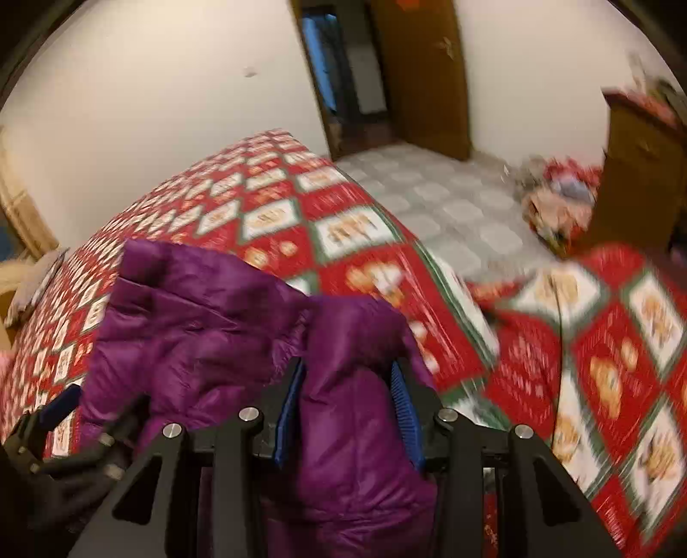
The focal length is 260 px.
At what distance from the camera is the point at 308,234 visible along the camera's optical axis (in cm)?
31.5

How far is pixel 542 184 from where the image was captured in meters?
1.038

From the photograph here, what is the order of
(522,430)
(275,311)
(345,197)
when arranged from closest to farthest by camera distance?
(522,430) → (275,311) → (345,197)

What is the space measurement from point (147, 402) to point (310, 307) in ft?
0.363

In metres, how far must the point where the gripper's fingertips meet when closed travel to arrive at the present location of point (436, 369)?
0.073

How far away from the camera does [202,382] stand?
10.8 centimetres

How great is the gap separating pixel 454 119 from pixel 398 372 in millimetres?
2155

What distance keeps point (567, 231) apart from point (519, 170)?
0.652 metres

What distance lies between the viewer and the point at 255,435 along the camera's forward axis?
67mm

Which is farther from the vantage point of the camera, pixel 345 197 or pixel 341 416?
pixel 345 197

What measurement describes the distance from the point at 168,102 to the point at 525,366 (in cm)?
228.0

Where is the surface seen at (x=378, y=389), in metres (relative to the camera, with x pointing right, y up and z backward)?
(0.013, -0.038, -0.101)

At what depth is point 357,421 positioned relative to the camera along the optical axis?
88 millimetres

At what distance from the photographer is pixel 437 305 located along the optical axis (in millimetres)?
205

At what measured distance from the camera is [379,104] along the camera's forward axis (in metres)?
3.232

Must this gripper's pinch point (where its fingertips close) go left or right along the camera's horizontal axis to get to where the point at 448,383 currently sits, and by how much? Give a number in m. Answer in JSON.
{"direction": "right", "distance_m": 0.066}

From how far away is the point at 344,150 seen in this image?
2388 mm

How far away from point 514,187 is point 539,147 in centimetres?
33.6

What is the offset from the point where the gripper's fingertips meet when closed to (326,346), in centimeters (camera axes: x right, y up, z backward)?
(-0.9, 1.4, 1.7)

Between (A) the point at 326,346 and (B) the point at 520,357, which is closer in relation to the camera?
(A) the point at 326,346

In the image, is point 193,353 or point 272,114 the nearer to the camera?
point 193,353

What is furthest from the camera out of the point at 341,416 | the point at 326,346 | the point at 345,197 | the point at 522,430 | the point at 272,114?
the point at 272,114

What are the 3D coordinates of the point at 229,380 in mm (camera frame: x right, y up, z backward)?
(-56, -41, -113)

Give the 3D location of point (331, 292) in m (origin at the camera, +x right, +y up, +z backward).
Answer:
(-0.013, 0.002, -0.238)

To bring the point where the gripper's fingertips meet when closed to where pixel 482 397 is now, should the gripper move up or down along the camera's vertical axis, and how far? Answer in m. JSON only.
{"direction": "down", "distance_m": 0.026}

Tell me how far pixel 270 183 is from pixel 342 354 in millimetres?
466

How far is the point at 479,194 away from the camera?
4.566 ft
